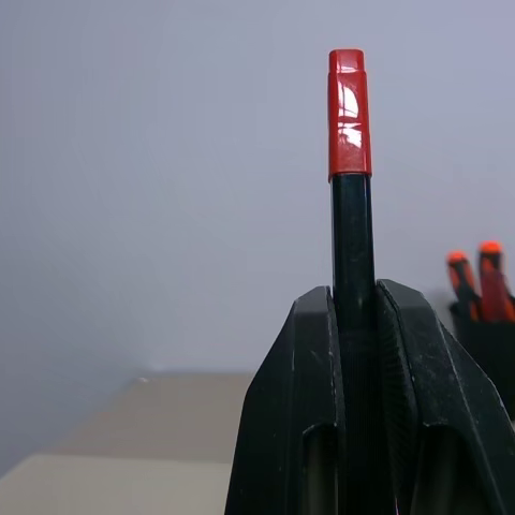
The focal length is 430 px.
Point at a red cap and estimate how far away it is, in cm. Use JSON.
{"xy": [348, 119], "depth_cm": 10.8}
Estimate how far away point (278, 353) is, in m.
0.074
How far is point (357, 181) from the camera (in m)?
0.103
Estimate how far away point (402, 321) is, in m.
0.075
